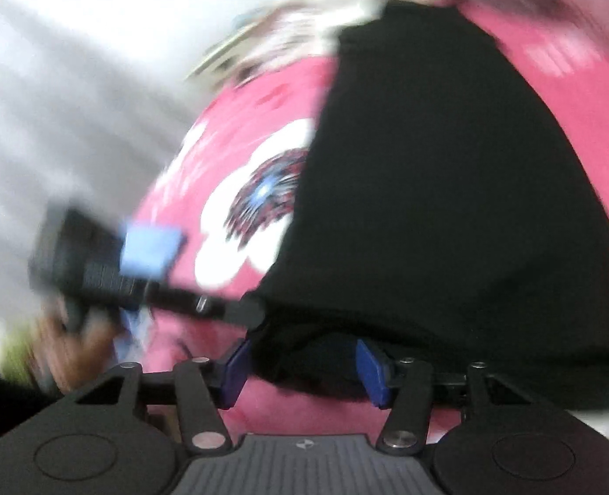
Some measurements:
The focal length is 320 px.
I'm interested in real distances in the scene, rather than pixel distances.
How far is the spot at column 271, row 478 to the spot at column 236, row 41? No need to be exact. 154 centimeters
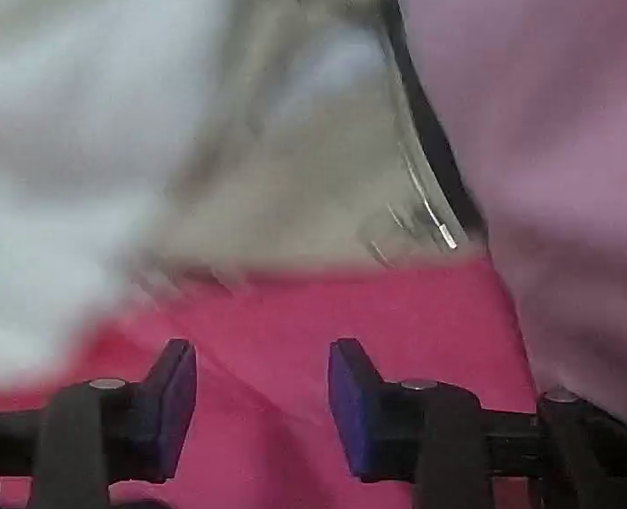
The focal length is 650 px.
How far is the spot at column 26, row 449 to the spot at column 14, row 36? No need to be exact. 20 centimeters
